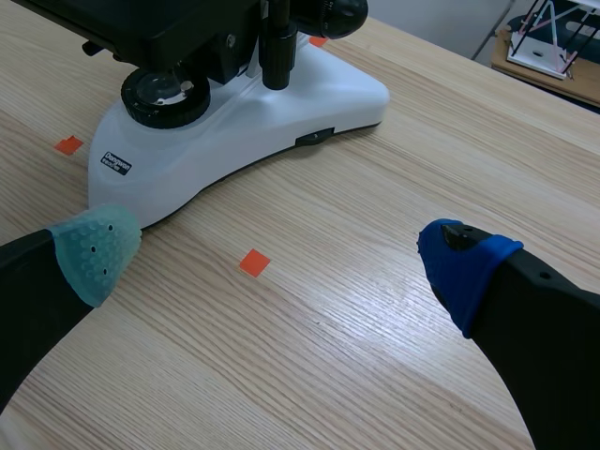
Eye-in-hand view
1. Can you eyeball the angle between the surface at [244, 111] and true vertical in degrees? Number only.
55
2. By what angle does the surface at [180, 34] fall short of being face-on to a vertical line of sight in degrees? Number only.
90
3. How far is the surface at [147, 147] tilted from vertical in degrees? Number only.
58
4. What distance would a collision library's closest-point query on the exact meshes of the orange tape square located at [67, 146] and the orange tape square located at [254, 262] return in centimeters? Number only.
19.5
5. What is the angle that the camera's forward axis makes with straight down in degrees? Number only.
30
